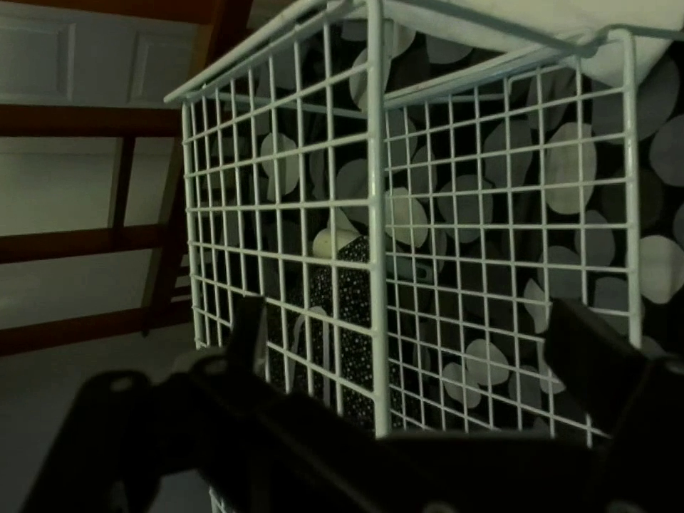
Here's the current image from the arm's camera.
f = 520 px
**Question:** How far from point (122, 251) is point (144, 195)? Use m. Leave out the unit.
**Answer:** 0.18

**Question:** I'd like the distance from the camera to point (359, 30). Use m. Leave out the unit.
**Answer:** 0.73

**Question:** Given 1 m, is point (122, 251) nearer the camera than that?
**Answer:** No

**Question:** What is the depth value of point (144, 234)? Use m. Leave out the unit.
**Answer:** 1.39

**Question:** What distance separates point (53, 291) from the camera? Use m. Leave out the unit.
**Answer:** 1.44

